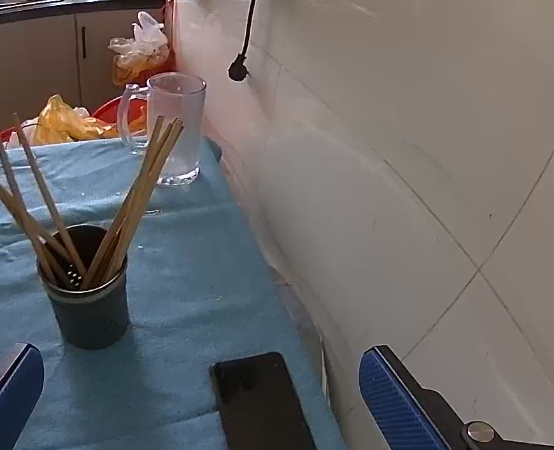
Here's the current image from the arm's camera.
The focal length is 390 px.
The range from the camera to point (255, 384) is 35.7 cm.
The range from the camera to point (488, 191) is 31.6 cm.
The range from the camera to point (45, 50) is 117.4 cm.
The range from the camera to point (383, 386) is 10.0 cm.
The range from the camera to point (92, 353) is 34.1 cm.
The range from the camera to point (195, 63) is 104.2 cm.
